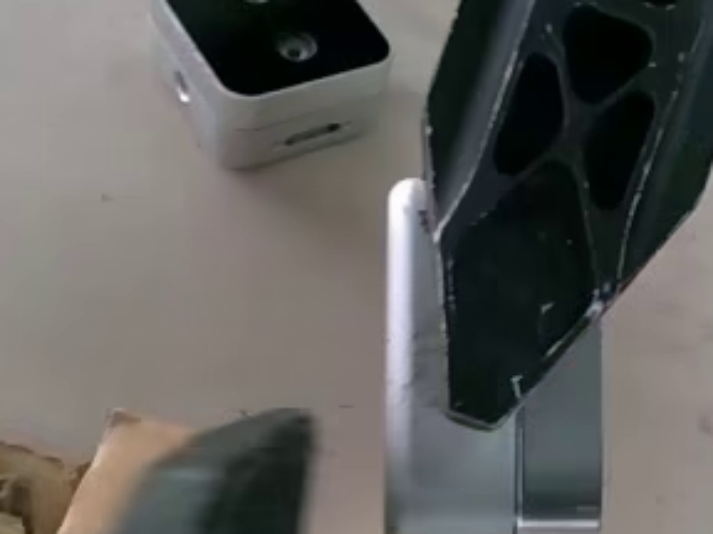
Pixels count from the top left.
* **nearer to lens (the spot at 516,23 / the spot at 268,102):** The spot at 516,23.
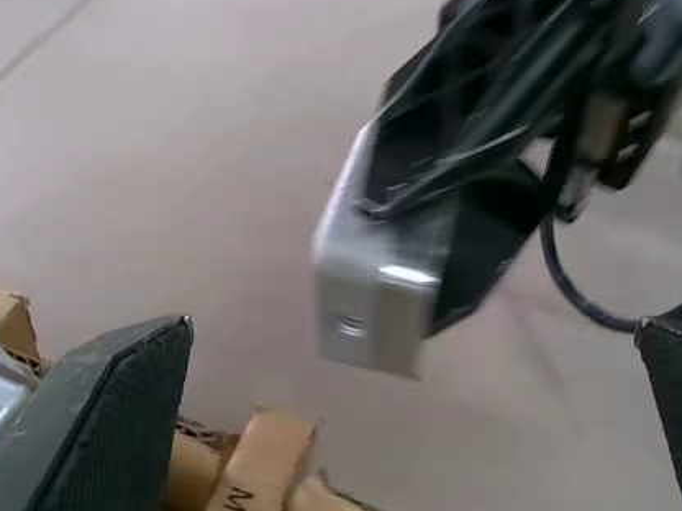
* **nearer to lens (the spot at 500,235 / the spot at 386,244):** The spot at 386,244.
